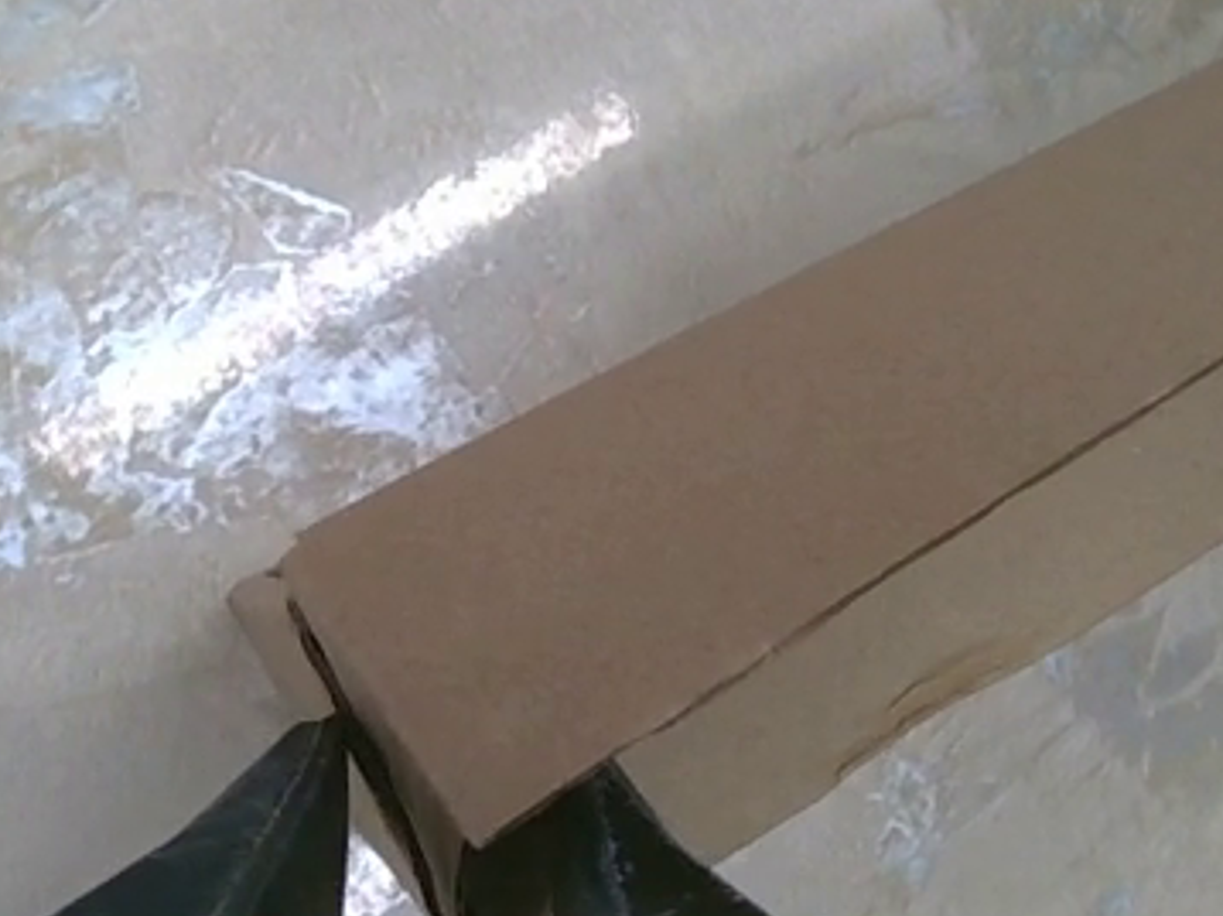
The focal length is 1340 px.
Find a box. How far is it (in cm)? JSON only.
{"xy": [876, 487], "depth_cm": 13.5}
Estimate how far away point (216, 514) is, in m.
0.23
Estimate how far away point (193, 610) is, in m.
0.23
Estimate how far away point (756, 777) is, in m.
0.15
